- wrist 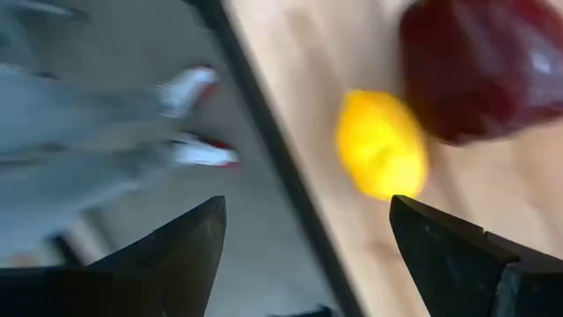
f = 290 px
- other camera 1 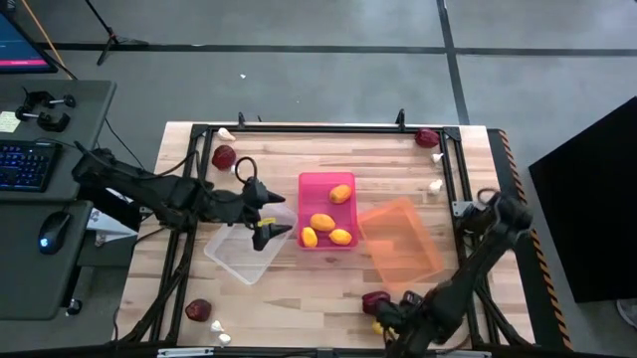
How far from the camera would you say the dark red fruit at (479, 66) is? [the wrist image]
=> 0.118 m
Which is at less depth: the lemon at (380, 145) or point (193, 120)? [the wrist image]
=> the lemon at (380, 145)
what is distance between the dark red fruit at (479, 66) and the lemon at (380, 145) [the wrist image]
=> 0.055 m
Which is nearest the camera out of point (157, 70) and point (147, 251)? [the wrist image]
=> point (147, 251)
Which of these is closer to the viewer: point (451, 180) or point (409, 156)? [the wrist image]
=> point (409, 156)
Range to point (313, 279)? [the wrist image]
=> 1.048 m
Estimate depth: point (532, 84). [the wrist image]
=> 0.115 m
